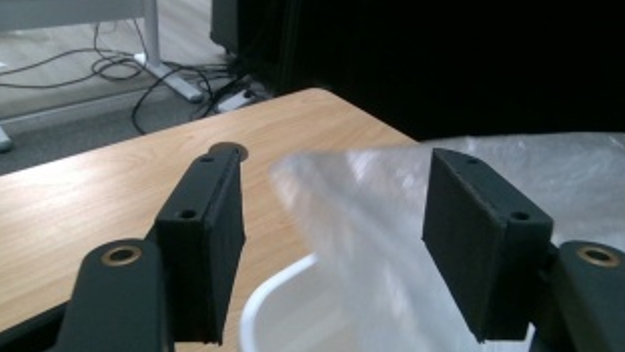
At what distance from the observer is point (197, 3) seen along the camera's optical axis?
286.5 cm

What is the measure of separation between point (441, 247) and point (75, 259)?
359 mm

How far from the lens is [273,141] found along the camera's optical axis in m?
0.57

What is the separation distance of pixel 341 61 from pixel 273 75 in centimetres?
34.6

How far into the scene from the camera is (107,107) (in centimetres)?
172.5

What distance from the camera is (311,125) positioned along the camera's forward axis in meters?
0.62

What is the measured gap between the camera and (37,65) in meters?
1.89

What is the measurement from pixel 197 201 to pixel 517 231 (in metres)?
0.06

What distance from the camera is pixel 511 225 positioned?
7.4 centimetres

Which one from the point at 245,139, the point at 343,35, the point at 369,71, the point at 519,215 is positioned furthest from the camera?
the point at 343,35

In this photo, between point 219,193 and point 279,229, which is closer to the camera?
point 219,193

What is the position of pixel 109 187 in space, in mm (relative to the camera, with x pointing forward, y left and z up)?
(450, 212, -12)

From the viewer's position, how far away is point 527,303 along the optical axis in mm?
79

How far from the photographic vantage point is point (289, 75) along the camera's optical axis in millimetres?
1669

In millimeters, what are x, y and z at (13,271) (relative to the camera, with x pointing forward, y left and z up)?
(347, 245, -78)

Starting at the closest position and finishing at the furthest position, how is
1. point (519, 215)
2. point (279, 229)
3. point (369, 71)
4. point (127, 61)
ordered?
1. point (519, 215)
2. point (279, 229)
3. point (369, 71)
4. point (127, 61)

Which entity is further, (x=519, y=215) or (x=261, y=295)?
(x=261, y=295)

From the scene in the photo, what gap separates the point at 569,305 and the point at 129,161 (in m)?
0.49

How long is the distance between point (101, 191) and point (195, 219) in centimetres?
41.4

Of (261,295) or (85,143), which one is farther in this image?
(85,143)

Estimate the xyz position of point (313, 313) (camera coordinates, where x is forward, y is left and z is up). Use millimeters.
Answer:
(216, -1, -69)

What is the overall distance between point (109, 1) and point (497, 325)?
1972mm

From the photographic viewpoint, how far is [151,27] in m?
1.88
